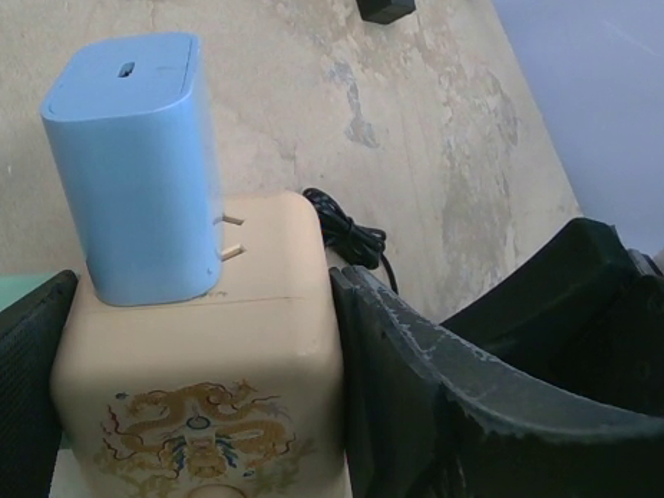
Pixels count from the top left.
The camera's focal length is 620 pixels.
Report the depth value at the light-blue plug. Measure in cm. -> The depth is 10.8 centimetres.
Report the depth value at the beige cube socket. Measure in cm. -> The depth is 11.0 centimetres.
How wide is the light-blue plug, so I know how far to open the claw in cm? -> Approximately 2.8 centimetres.
I'm curious how long the light-blue plug is. Measure in cm. -> It's 5.5 centimetres long.
